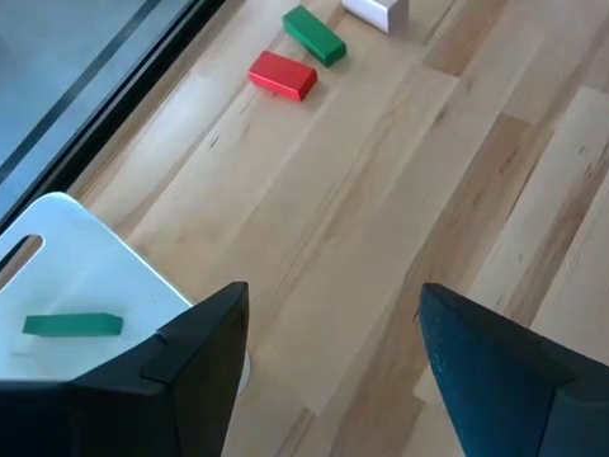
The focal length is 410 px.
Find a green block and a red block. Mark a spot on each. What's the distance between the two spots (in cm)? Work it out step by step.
Green block: at (305, 27), depth ≈ 40.0 cm
Red block: at (282, 75), depth ≈ 38.3 cm
Difference in the image plane ≈ 5.8 cm
Depth difference = 40.0 − 38.3 = 1.7 cm
Distance = √(difference in the image plane² + depth difference²) = √(5.8² + 1.7²) = 6.0 cm
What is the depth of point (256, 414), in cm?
29.0
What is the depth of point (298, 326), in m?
0.307
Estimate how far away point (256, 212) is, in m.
0.350
